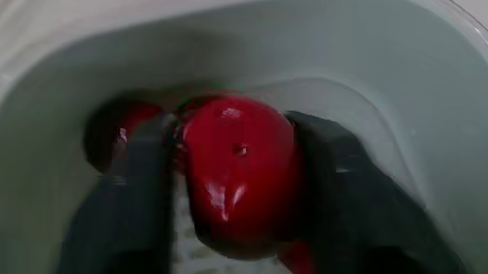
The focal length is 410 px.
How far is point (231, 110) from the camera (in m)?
0.084
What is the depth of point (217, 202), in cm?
7.4
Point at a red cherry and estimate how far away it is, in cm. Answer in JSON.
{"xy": [243, 168], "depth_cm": 7.5}
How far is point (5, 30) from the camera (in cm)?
20.9
